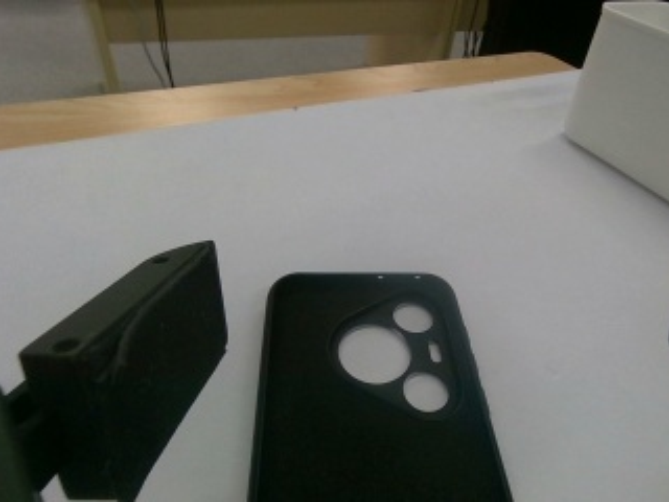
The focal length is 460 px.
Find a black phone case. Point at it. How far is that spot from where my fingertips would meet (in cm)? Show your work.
Where the fingertips would meet: at (439, 259), depth: about 11.2 cm
Black phone case: at (352, 446), depth: about 15.2 cm
Ahead = object depth - fingertip depth = 15.2 - 11.2 = 4.0 cm
Right of the fingertips: about -2.6 cm
Down from the fingertips: about 6.4 cm
Straight-line distance = sqrt(ahead^2 + right^2 + down^2) = sqrt(4.0^2 + (-2.6)^2 + 6.4^2) = 8.0 cm
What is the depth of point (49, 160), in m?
0.243
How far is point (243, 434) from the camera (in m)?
0.152
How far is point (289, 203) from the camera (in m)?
0.246
